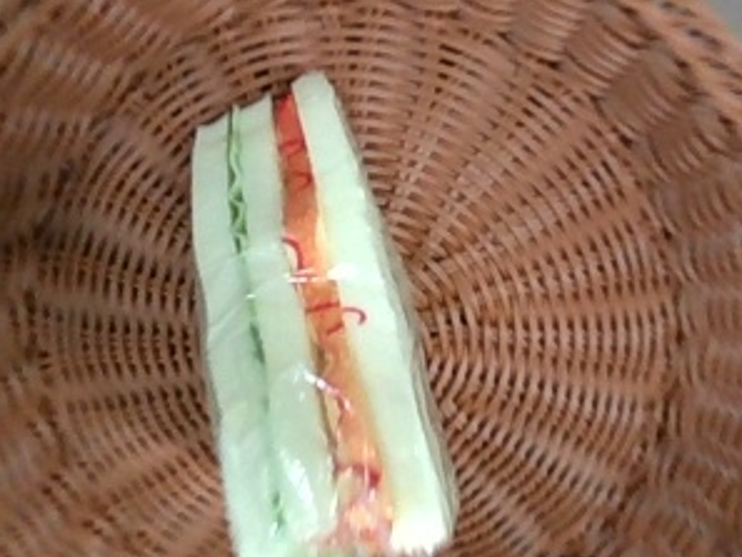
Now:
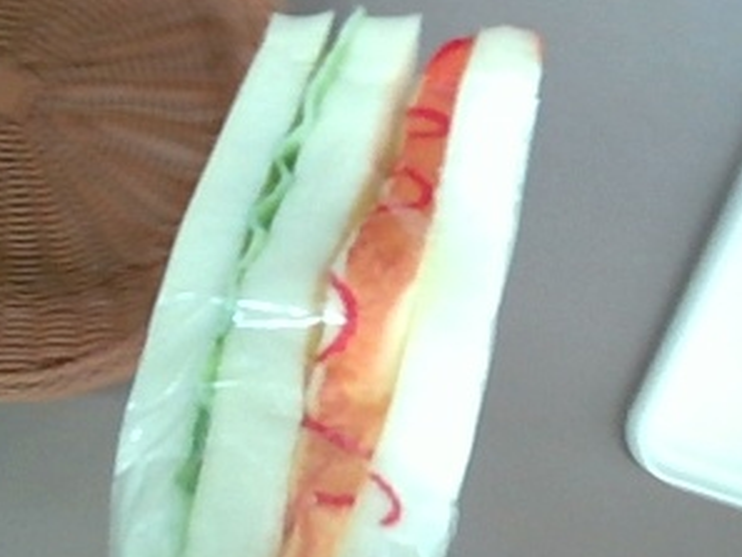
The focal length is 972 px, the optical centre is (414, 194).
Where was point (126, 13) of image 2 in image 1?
[557, 257]
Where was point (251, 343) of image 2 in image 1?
moved
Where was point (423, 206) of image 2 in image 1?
moved
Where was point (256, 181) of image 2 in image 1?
moved
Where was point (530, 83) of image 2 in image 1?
moved
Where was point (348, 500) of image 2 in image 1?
moved
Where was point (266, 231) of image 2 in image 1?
moved
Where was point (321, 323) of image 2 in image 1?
moved
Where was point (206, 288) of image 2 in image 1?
moved
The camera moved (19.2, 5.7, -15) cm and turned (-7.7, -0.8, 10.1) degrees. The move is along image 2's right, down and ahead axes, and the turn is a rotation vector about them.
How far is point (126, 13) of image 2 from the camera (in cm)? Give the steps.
Same point in image 1: (557, 257)
Lens distortion: small
Without the rotation = (557, 257) rotated by (7.7, 0.8, -10.1) degrees = (569, 99)
Disparity in x = 569 − 126 = 443 px
Pixels from centre = 569 − 414 = 155 px
Depth = (focal length × move right − pixels from centre × move ahead) / disparity = (972 × 19.2 − 155 × (-15)) / 443 = (18662.4 − (-2325)) / 443 = 20987.4 / 443 = 47.4 cm
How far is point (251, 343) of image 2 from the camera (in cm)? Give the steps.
Same point in image 1: it moved, so can't triangulate
Estimated depth ≈ 12.0 cm
